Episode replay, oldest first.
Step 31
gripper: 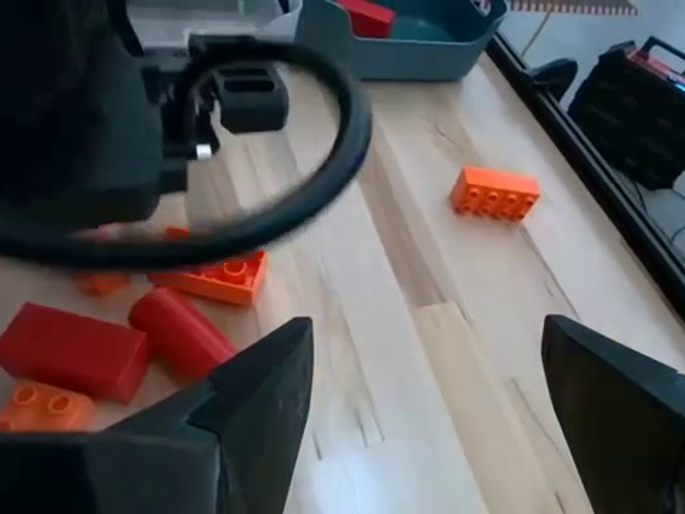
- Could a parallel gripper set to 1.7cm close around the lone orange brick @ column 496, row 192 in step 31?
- No.
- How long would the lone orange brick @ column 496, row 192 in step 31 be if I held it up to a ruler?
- Roughly 6.8cm.
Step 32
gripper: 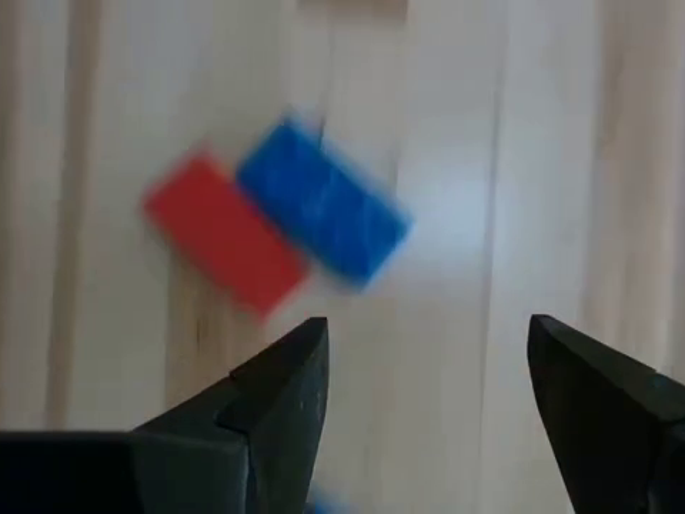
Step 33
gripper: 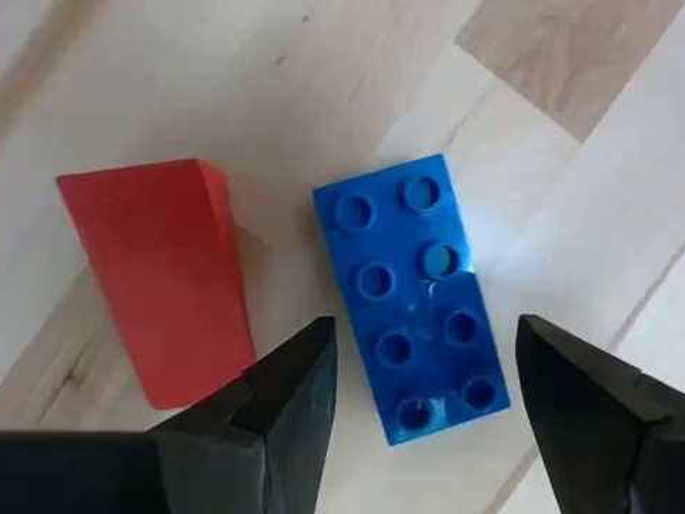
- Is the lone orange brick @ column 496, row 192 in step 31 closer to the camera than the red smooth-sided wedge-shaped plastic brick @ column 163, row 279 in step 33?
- No.
